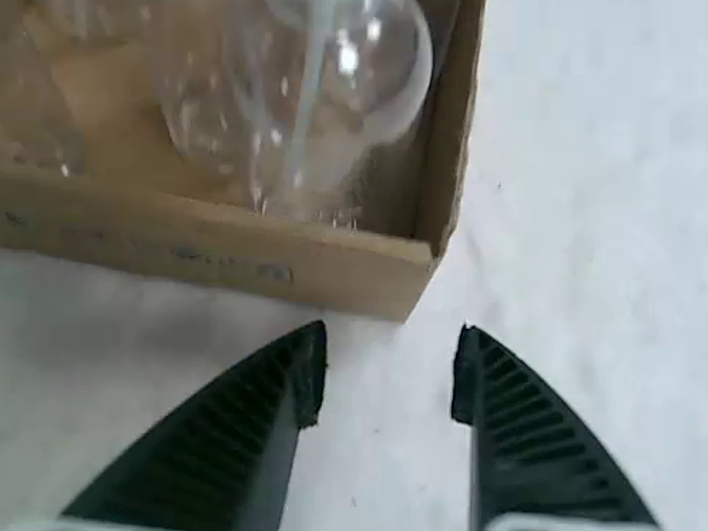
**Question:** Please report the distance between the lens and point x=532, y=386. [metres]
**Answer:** 0.115

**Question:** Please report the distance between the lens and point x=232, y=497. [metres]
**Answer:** 0.090

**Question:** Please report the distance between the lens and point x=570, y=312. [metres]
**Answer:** 0.213

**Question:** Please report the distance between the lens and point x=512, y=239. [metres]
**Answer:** 0.222

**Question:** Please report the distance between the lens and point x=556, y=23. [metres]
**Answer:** 0.263

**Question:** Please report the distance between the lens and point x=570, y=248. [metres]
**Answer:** 0.221

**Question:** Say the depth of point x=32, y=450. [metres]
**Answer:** 0.188

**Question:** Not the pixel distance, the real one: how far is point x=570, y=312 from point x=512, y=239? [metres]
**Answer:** 0.031

